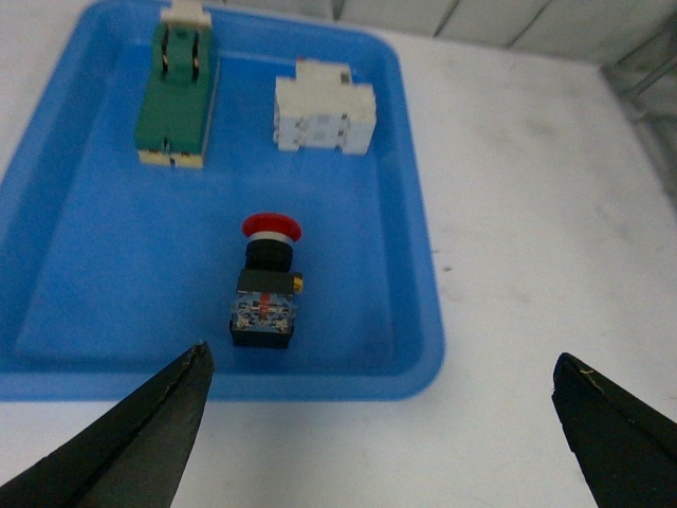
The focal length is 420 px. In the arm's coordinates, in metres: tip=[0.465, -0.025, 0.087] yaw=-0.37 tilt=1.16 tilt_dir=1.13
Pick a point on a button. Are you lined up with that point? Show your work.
Button: at (268, 286)
Going straight down, the gripper lands at: (295, 469)
Gap right in the picture ~ -0.028 m
Gap up in the picture ~ 0.086 m
Picture right, in the arm's axes = (cos(yaw), sin(yaw)) = (cos(-0.37), sin(-0.37)) = (0.932, -0.362)
Picture up, in the arm's axes = (-sin(yaw), cos(yaw)) = (0.362, 0.932)
Move = gap right * picture right + gap up * picture up = -0.028 * (0.932, -0.362) + 0.086 * (0.362, 0.932) = (0.005, 0.090) m
Goal = tip + move = (0.465, -0.025) + (0.005, 0.090) = (0.470, 0.065) m
Length of the move = sqrt(0.005**2 + 0.090**2) = 0.090 m
Lined up (within 0.02 m)? 0.090 >= 0.02, so no
